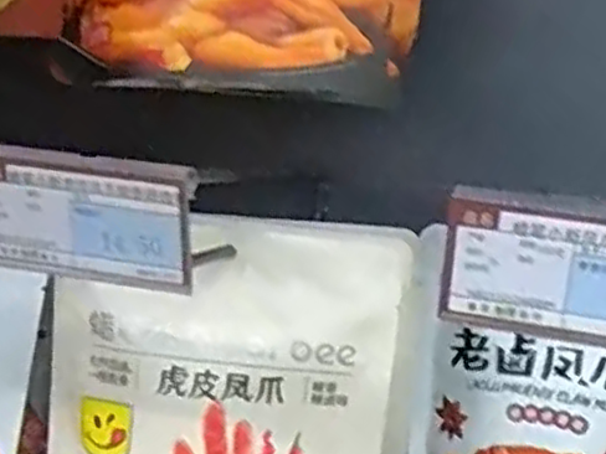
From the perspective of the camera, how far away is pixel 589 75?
0.70 meters

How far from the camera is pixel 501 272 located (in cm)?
25.1

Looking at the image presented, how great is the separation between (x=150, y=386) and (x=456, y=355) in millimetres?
171

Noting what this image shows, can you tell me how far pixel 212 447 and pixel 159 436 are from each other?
0.088ft

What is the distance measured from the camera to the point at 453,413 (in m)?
0.47

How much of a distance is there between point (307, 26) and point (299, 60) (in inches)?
0.56

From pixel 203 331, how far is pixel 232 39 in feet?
0.47

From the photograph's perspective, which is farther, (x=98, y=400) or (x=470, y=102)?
(x=470, y=102)

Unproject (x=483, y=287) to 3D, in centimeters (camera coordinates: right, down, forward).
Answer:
(5.5, 1.8, 25.4)

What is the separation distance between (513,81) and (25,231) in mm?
484

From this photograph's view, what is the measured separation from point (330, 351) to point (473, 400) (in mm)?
107

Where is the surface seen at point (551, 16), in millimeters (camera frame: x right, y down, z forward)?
(197, -166, 665)

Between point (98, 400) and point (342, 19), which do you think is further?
point (98, 400)

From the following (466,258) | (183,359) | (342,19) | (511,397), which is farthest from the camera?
(511,397)

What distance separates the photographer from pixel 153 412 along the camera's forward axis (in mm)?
407

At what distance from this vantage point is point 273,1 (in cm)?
34.7

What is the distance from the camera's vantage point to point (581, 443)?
43.5cm

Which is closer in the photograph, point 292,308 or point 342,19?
point 342,19

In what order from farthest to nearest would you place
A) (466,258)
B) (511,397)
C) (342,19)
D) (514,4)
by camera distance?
(514,4) > (511,397) > (342,19) > (466,258)

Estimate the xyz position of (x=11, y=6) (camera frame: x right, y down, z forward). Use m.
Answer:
(-0.130, -0.099, 0.392)

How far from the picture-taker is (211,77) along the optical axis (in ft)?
1.15

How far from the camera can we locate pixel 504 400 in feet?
1.48

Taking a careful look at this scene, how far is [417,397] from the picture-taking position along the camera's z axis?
0.49 m
